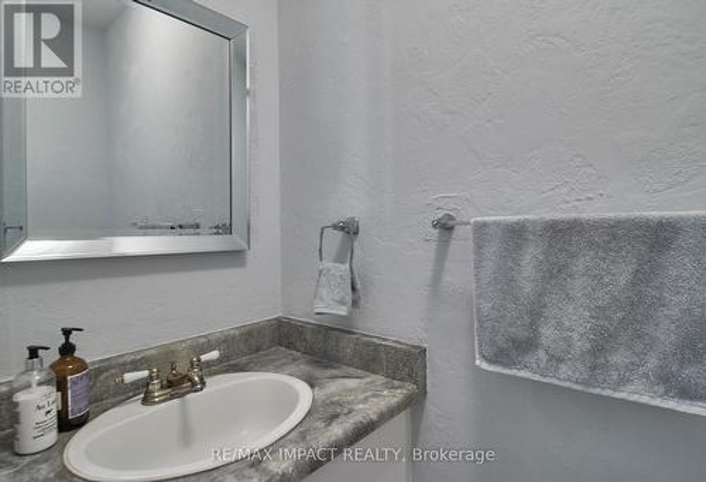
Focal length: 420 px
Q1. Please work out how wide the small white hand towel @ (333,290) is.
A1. About 4.8 in, judging by the image.

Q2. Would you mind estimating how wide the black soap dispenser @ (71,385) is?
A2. Somewhere near 2.3 in.

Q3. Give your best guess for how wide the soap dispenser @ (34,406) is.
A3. 2.8 in or so.

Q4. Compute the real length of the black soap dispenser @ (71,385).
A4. I make the black soap dispenser @ (71,385) about 7.2 in.

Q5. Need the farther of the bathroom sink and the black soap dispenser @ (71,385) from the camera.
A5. The bathroom sink, it's more distant.

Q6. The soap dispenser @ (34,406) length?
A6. Looks like 7.1 in.

